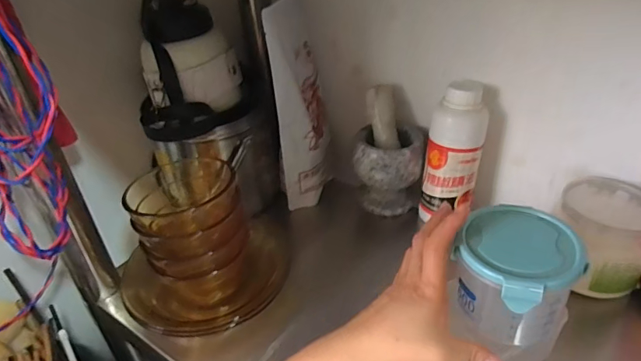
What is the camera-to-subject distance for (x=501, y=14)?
502 mm

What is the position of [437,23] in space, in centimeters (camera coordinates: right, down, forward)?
(14.7, -19.6, 55.0)

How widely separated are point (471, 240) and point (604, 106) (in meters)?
0.254

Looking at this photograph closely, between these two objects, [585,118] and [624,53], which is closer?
[624,53]

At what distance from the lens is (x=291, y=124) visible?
0.569 metres

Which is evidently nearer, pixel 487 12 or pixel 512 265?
pixel 512 265

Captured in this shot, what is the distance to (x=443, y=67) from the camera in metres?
0.568

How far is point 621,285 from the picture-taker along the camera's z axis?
18.46 inches

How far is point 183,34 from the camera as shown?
20.17 inches

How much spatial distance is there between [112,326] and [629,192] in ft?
2.087

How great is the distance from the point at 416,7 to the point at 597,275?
1.237ft

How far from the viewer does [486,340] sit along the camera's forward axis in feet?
1.286

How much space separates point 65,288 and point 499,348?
0.565 meters

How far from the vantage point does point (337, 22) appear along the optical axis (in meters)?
0.634

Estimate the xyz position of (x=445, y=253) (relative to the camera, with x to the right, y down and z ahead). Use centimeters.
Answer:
(10.2, 5.9, 35.6)

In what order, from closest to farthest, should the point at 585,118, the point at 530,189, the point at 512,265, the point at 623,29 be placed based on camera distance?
the point at 512,265, the point at 623,29, the point at 585,118, the point at 530,189

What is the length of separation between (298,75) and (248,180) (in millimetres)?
161

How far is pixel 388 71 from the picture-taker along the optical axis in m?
0.611

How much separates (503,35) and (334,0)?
0.783 ft

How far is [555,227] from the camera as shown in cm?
37.3

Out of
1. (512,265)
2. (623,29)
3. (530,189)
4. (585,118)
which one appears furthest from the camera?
(530,189)

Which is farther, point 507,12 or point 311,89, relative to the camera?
point 311,89

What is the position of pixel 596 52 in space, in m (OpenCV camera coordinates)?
(0.294, -0.136, 0.460)
